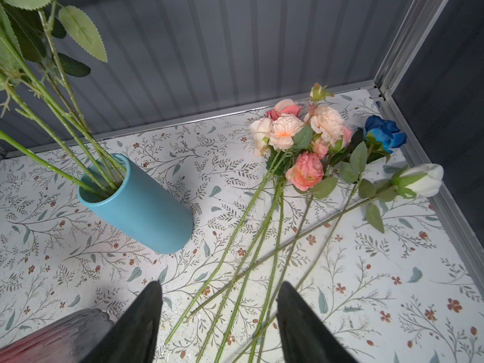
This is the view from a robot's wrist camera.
1. If the wrist camera were aimed at the blue vase, which way should it pan to aim at the peach rose at pixel 305,174, left or right?
(1) left
(2) right
2
2. A scan reads the image's pixels row by row starting from the bottom. Which does it reach first, the blue rose at pixel 384,129 or the blue vase?
(1) the blue rose
(2) the blue vase
2
3. Would lifting the blue vase straight up in the picture leave it on the right side of the image?
(1) no
(2) yes
1
4. In the camera's view, would moving the gripper a little to the left bring it sideways nearer to the blue rose at pixel 384,129?
(1) yes
(2) no
2
5. Ranked by vertical place in the image, with rank 1 nearest the top edge, which of the blue vase or the blue rose at pixel 384,129 has the lower-numbered rank?
(1) the blue vase
(2) the blue rose
2
6. Suppose a bug flipped the camera feed horizontally. Would the peach rose at pixel 305,174 then show up to the right or left of the blue rose at pixel 384,129?
(1) right
(2) left
1
